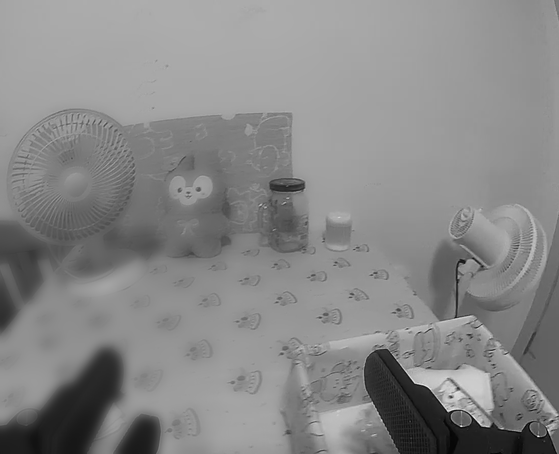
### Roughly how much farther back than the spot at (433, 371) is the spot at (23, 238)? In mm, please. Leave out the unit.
388

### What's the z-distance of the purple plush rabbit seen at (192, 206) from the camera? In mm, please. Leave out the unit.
603

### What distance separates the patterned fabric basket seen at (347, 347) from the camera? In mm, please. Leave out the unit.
241

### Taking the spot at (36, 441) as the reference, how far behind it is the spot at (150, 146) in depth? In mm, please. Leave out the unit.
600

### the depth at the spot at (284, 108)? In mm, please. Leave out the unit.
667

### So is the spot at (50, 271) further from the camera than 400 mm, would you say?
yes

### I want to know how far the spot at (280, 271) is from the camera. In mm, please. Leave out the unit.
570

